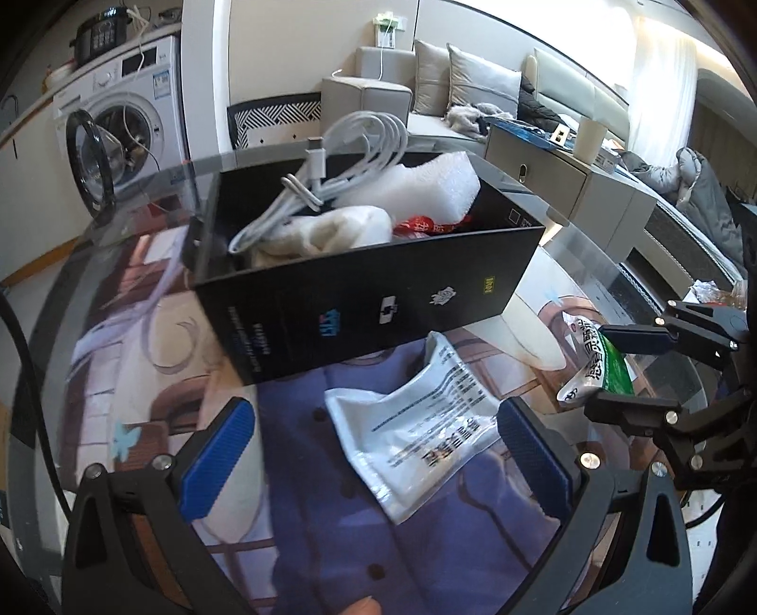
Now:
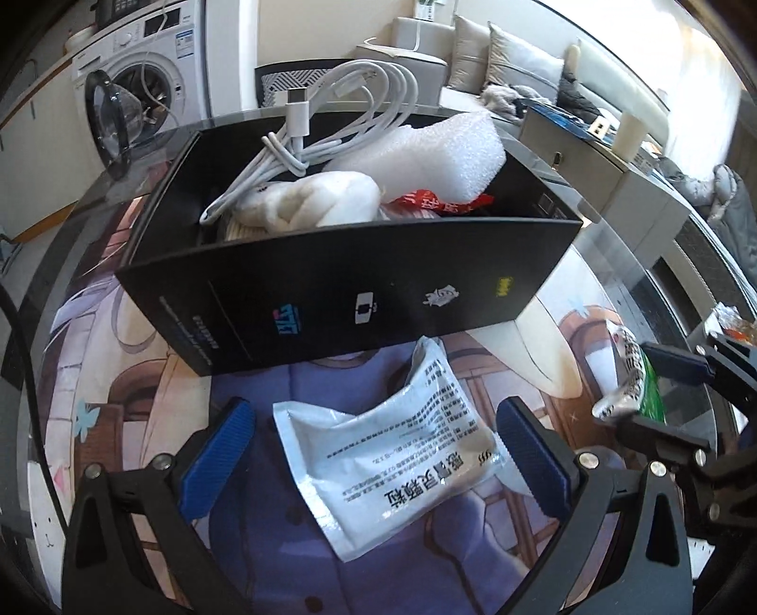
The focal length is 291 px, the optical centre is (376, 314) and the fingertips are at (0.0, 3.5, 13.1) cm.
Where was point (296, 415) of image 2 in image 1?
[343, 399]
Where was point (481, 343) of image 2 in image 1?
[476, 334]
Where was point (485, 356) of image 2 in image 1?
[481, 344]
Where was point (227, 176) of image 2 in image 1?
[241, 213]
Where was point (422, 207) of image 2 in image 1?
[415, 230]
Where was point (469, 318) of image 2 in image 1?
[464, 315]
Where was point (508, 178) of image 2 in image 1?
[483, 200]
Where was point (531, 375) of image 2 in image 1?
[521, 355]
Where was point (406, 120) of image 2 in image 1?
[401, 159]
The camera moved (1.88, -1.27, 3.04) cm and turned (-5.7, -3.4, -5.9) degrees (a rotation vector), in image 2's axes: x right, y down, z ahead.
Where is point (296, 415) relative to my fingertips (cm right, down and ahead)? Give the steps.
Match in image 1: (343, 399)
Lens distortion: too large to triangulate
Depth ≈ 9.5 cm
Right of the camera ≈ -2.8 cm
Down from the camera ≈ 3.5 cm
Offset = (right, down, depth) − fingertips = (-2.8, 3.5, 9.5) − (0.0, 3.5, 13.1) = (-2.8, 0.0, -3.6) cm
Would closing now pinch that exact spot? maybe
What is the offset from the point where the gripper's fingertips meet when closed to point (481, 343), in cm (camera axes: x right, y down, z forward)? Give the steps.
Match in image 1: (476, 334)
Lens distortion: small
With the camera's turn undone = (476, 334) rotated by (5.7, 3.4, 5.9) degrees = (494, 316)
Disparity in y = 316 − 343 = -27 px
Pixels from centre = 316 − 314 = 2 px
Depth = (focal length × move down − pixels from centre × move ahead) ÷ disparity = (291 × (-1.27) − 2 × 3.04) ÷ (-27) = (-369.57 − 6.08) ÷ (-27) = -375.65 ÷ (-27) = 13.9 cm
Right of the camera ≈ 5.3 cm
Down from the camera ≈ 1.4 cm
Offset = (right, down, depth) − fingertips = (5.3, 1.4, 13.9) − (0.0, 3.5, 13.1) = (5.3, -2.1, 0.8) cm
Would closing now pinch that exact spot? no
